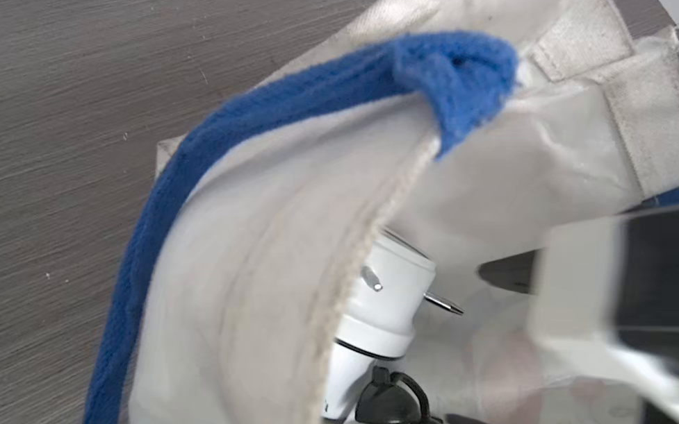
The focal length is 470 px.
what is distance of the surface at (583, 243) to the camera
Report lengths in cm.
The camera is 10.5 cm from the surface at (583, 243).
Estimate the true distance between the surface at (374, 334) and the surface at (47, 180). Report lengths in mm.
Just about 268 mm.
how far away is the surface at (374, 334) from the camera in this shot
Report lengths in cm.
About 21.1 cm from the camera.
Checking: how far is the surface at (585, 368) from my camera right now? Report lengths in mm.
That's 108 mm.
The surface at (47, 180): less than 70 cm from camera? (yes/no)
Yes.
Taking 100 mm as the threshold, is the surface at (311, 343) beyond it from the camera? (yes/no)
No.
